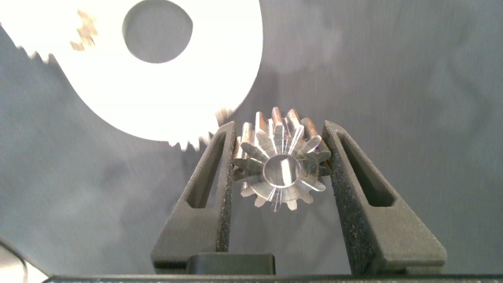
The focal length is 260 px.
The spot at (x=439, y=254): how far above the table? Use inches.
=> about 5.3 in
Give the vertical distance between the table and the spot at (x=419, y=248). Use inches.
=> about 5.2 in
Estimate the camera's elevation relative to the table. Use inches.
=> about 7.4 in
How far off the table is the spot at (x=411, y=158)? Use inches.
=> about 0.0 in
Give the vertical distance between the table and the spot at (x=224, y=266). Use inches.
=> about 5.4 in
